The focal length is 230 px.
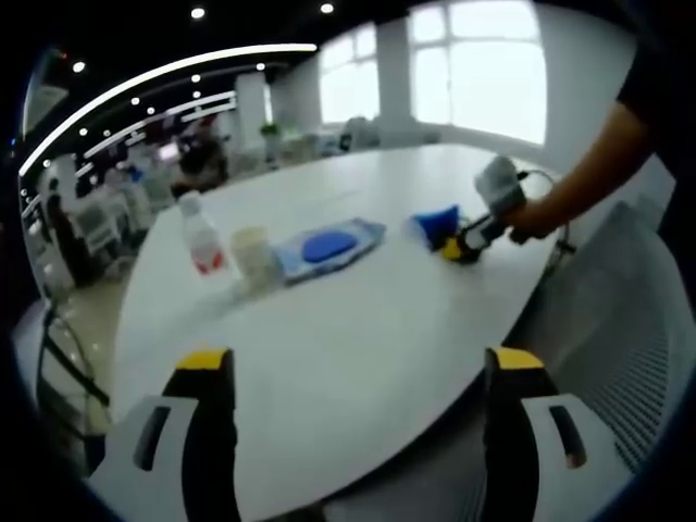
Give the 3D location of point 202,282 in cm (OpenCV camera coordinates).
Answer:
(-29.5, 5.3, 37.3)

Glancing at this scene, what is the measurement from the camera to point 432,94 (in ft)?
7.37

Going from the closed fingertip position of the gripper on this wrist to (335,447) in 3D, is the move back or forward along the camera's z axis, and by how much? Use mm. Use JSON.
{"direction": "forward", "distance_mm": 35}

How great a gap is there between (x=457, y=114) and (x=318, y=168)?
2.11m

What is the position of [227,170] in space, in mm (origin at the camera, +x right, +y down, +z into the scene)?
(-1362, -897, 2073)

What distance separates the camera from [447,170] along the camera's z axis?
970 millimetres

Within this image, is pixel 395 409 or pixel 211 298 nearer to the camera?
pixel 395 409

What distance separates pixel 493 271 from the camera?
358 millimetres

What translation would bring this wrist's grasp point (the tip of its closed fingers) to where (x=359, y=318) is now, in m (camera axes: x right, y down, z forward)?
(0.007, 0.034, 0.176)

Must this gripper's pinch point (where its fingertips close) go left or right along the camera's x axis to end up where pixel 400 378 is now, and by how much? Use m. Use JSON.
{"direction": "right", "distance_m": 0.051}

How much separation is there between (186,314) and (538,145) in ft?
8.78

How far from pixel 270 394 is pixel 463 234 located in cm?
37.1

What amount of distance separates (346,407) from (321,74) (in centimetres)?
520.7

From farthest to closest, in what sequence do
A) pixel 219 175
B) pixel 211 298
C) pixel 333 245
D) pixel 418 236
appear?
pixel 219 175 → pixel 418 236 → pixel 333 245 → pixel 211 298

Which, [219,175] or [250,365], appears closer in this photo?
[250,365]

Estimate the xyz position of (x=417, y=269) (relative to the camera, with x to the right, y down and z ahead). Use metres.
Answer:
(0.102, 0.024, 0.379)

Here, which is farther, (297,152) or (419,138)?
(297,152)

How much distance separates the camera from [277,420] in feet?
0.60

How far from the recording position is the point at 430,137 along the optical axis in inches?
101.51

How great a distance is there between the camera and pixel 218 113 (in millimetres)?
4285

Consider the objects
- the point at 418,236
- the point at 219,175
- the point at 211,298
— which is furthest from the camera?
the point at 219,175

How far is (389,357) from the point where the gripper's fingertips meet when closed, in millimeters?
145

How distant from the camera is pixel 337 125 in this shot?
400.5 centimetres

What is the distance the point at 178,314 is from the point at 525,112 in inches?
108.46

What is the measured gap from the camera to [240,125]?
447.4 centimetres

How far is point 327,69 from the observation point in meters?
3.45

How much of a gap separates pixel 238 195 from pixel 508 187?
34.71 inches
